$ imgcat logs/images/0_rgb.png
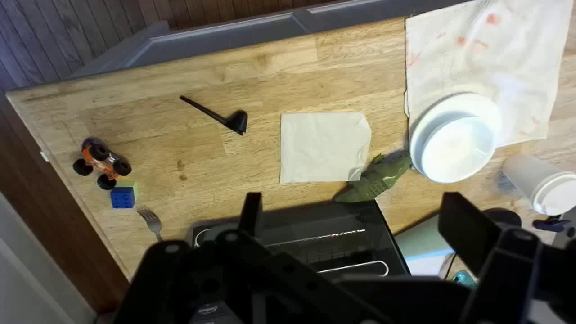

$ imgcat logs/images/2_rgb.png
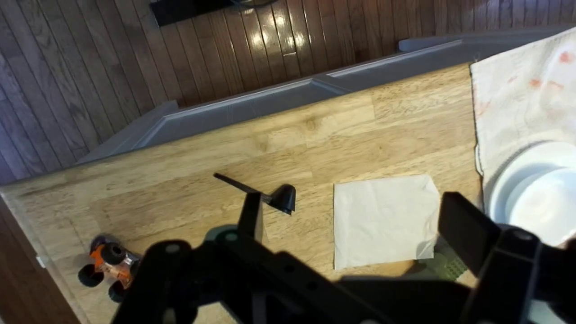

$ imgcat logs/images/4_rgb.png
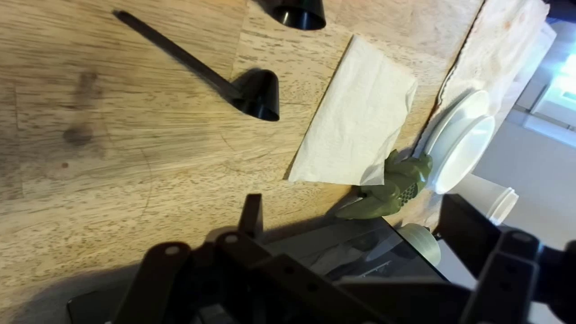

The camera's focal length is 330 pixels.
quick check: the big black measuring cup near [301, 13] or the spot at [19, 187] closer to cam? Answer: the spot at [19, 187]
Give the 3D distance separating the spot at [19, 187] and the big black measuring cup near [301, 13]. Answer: 0.183 meters
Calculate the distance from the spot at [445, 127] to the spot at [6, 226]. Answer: 0.471 meters
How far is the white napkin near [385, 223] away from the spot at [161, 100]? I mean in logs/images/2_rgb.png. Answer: 1.047 meters
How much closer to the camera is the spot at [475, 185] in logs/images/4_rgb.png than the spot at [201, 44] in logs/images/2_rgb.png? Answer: 0.592 meters
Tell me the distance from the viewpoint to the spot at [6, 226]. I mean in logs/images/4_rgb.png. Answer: 0.174 meters
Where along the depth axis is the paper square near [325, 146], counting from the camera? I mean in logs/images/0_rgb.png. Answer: 0.599 meters
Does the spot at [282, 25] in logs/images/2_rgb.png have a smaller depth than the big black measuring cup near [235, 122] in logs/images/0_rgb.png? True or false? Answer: false
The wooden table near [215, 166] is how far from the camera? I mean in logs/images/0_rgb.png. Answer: 0.593 meters
